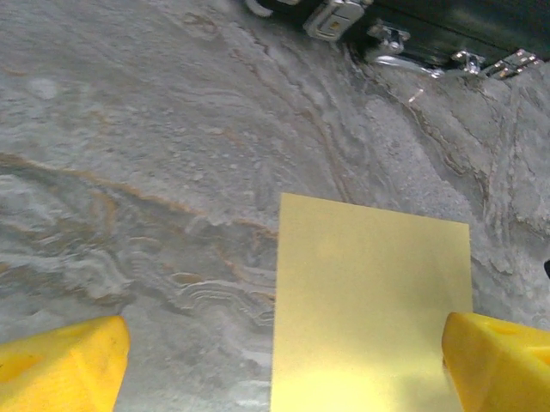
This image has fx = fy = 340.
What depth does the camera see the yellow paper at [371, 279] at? Roughly 24.0cm
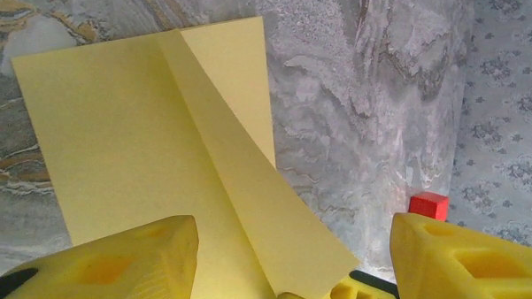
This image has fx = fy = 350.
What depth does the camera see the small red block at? Roughly 38.9cm
